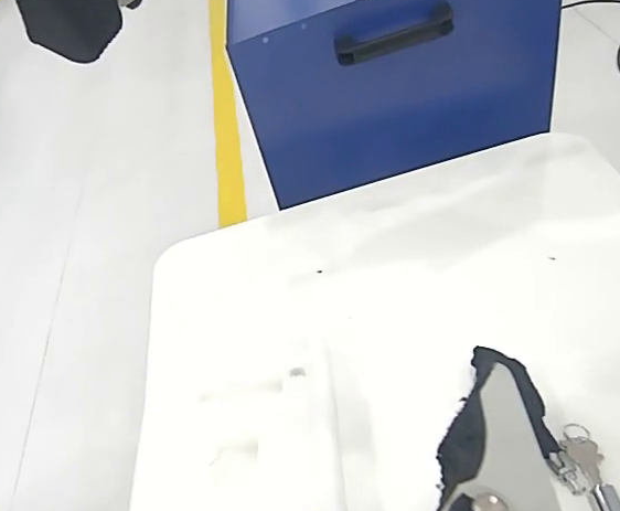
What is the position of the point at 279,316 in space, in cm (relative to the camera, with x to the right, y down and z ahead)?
(-3.7, 7.4, 65.5)

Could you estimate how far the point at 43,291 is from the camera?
1759 mm

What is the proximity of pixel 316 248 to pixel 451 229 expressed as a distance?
6.59 inches

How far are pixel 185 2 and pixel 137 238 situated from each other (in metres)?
2.148

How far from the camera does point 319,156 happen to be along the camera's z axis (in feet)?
2.747

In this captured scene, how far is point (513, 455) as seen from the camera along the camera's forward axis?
9.8 centimetres

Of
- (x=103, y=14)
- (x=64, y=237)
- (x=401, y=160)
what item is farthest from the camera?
(x=64, y=237)

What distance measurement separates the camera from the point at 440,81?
0.782 metres

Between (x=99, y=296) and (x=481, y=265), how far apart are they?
1361 mm

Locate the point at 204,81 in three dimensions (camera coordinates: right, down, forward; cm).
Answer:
(-49.7, -82.0, 257.4)

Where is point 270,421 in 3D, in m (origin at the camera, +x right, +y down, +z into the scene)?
(-0.037, 0.163, 0.513)

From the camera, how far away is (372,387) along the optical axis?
556 mm

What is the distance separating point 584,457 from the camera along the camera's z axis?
46.6cm

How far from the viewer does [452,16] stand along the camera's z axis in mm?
728

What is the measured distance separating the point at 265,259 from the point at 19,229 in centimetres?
178.9

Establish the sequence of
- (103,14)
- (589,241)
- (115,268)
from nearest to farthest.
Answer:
(103,14)
(589,241)
(115,268)

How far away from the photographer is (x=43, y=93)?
3.074 m

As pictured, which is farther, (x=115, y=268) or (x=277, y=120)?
(x=115, y=268)

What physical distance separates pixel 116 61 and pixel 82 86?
25.4 centimetres

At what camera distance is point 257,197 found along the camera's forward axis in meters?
1.856

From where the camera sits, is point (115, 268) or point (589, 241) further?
point (115, 268)

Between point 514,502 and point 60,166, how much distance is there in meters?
2.636
